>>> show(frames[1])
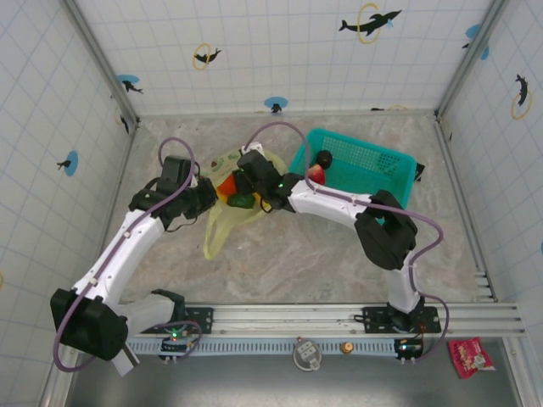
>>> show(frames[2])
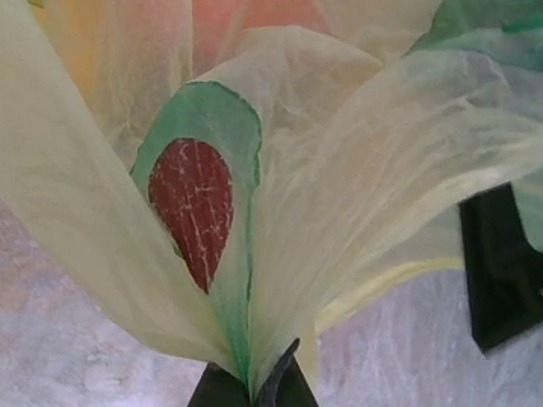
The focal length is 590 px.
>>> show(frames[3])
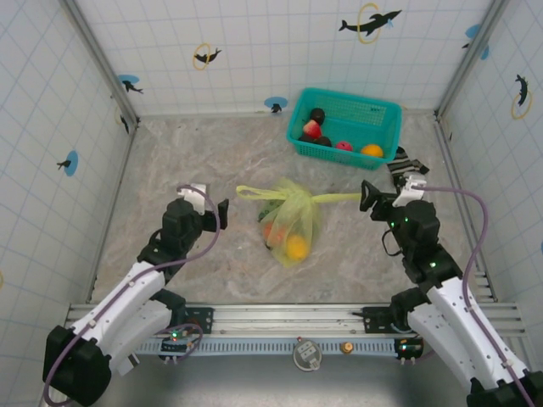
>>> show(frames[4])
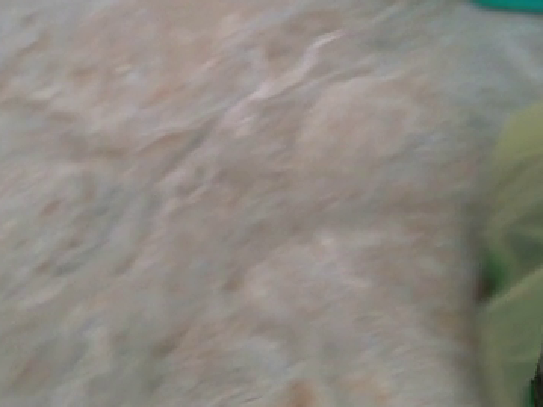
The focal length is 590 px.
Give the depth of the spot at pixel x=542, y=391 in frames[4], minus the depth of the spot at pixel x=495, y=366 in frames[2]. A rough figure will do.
-31 cm
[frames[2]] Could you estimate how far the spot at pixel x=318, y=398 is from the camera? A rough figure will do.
33 cm
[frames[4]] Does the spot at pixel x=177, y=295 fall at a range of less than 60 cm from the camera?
yes
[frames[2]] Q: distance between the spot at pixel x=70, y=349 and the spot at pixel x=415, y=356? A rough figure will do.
21 cm
